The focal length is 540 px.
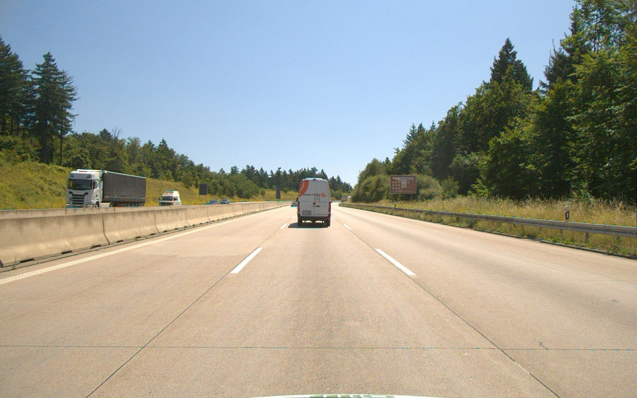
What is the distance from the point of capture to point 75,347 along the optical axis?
541 cm

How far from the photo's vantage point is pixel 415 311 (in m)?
7.25

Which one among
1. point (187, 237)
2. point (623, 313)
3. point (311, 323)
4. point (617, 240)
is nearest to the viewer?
point (311, 323)

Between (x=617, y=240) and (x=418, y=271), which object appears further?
(x=617, y=240)

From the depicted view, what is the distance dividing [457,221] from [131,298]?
1128 inches

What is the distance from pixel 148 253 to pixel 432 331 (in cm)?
1035

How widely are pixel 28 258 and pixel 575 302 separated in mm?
11572

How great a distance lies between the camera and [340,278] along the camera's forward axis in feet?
33.7

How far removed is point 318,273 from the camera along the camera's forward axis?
429 inches

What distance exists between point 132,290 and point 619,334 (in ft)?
23.0

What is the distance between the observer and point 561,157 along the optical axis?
52.0 metres

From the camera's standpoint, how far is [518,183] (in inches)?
2048

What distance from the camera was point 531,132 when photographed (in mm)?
61529

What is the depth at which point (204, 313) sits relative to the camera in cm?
701

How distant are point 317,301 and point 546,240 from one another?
15.0 m

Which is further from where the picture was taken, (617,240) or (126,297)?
(617,240)

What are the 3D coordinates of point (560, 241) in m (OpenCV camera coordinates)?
(8.64, 1.58, 19.54)

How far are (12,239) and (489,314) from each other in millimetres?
10618

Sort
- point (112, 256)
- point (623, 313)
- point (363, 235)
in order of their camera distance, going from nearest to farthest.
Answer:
point (623, 313), point (112, 256), point (363, 235)

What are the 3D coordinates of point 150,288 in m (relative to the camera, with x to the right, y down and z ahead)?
(-2.88, 1.47, 8.91)

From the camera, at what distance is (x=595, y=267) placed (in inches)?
482

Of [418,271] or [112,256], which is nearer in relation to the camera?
[418,271]

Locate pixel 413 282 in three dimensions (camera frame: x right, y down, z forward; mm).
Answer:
(1629, 1512, 9757)
